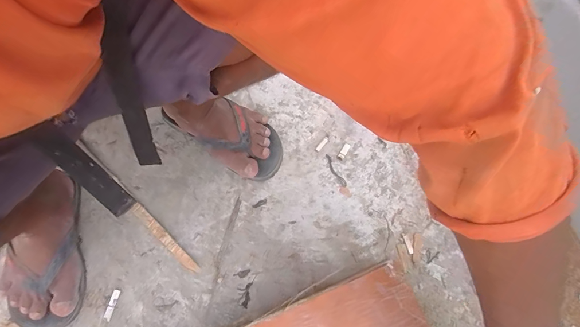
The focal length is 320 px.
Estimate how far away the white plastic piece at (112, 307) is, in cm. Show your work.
Opposite edges: (118, 289), (105, 321)
True span: about 4.9 cm
Span in pixels = sqrt((118 - 105)^2 + (321 - 289)^2) = 35 px
Depth = focal length * true span / span in pixels = 320 * 4.9 / 35 = 44.8 cm
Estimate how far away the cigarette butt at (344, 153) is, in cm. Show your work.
Opposite edges: (348, 143), (339, 159)
True span: about 3.1 cm
Span in pixels = sqrt((348 - 339)^2 + (159 - 143)^2) = 18 px
Depth = focal length * true span / span in pixels = 320 * 3.1 / 18 = 55.1 cm
